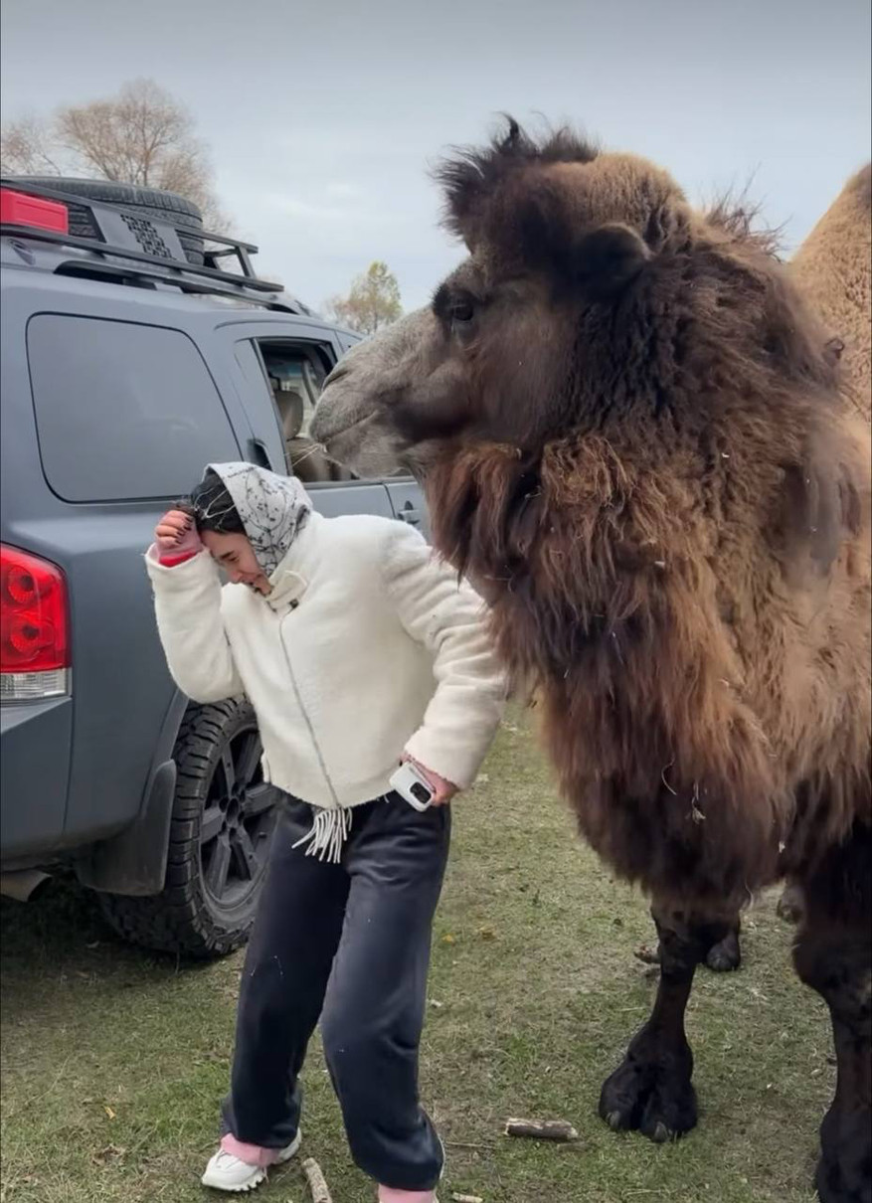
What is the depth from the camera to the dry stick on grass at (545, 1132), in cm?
324.0
